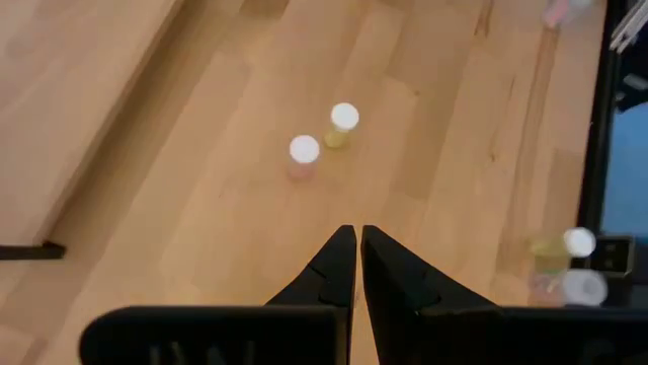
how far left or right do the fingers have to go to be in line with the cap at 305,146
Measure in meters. left: 0.030 meters
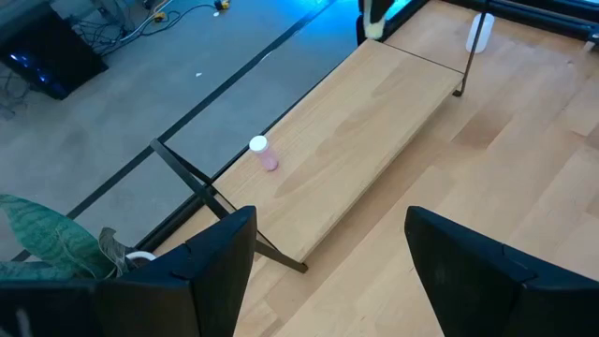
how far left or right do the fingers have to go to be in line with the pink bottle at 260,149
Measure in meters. left: 0.071 meters
